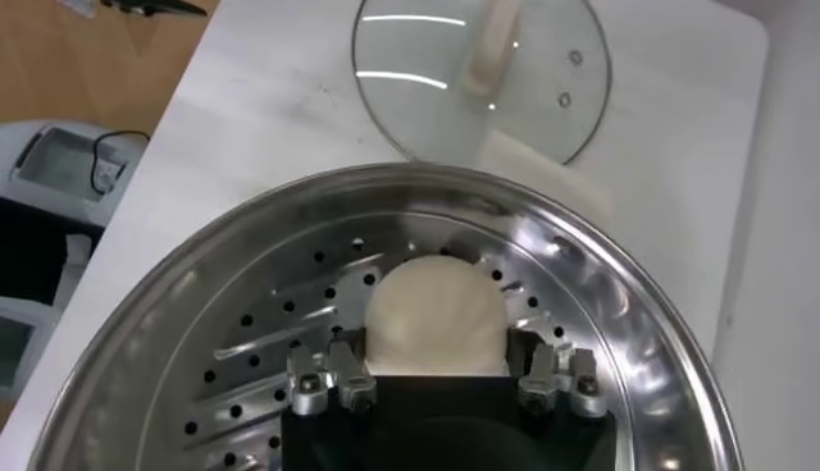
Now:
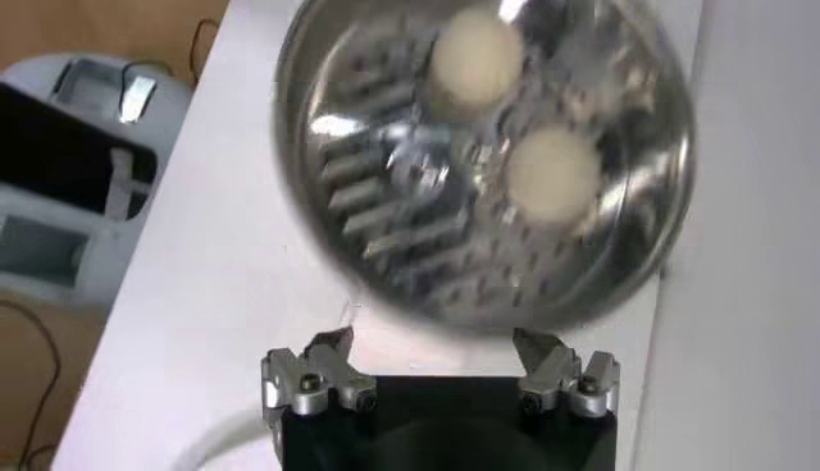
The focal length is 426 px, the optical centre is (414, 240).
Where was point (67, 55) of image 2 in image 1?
[41, 123]
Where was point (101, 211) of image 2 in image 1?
[50, 303]
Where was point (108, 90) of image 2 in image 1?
[83, 157]
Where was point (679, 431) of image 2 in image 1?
out of view
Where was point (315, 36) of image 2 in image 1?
[151, 335]
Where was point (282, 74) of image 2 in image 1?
[52, 453]
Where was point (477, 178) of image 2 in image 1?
out of view
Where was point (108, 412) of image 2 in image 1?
out of view
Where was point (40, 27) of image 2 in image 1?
[27, 83]
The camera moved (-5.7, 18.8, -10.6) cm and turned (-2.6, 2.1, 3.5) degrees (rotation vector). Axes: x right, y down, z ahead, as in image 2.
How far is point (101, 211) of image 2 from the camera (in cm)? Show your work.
Same point in image 1: (50, 303)
Lens distortion: small
Corrected for the turn = (50, 303) rotated by (2.6, -2.1, -3.5) degrees = (29, 308)
Disparity in y = 308 - 211 = 97 px
Pixels from centre = 308 - 240 = 68 px
Depth = (focal length · move down - pixels from centre · move ahead) / disparity = (426 · 18.8 - 68 · (-10.6)) / 97 = (8008.8 - (-720.8)) / 97 = 8729.6 / 97 = 90.0 cm
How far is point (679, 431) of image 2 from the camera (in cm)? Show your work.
Same point in image 1: out of view, so can't triangulate
Estimated depth ≈ 49.5 cm
